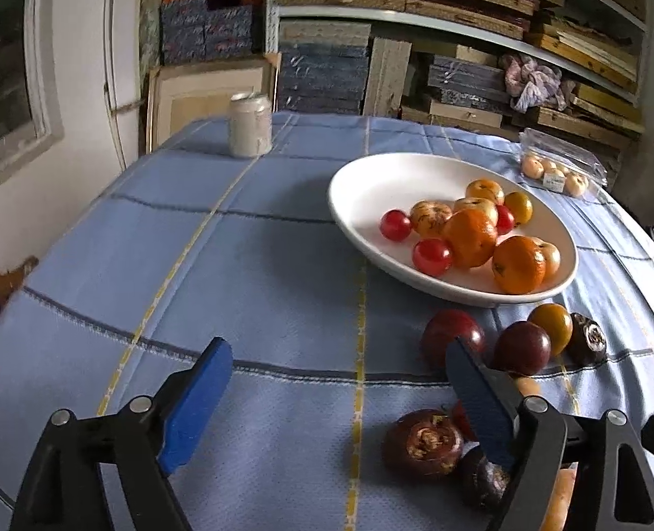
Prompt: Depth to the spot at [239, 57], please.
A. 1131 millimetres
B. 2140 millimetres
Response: A

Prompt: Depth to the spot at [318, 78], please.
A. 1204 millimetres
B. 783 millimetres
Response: A

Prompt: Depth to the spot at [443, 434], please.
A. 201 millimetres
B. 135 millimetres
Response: B

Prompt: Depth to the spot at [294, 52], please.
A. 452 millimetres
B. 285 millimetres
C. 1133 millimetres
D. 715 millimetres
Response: C

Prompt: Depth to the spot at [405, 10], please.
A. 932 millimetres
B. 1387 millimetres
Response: A

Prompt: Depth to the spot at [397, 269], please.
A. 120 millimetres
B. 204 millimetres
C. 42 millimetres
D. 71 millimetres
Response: B

